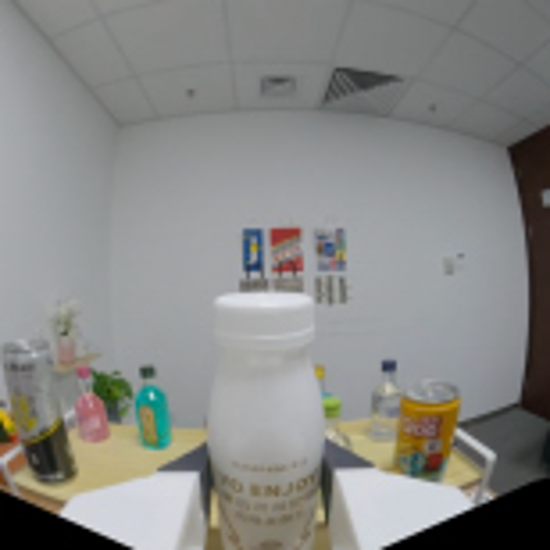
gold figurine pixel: not in view
camera proximity the desk @ (126, 458) vs pixel (305, 133): desk @ (126, 458)
teal bottle pixel: (151, 412)
distance from camera to pixel (426, 358) (m): 2.1
closer to camera (pixel (141, 323) vs the yellow can): yellow can
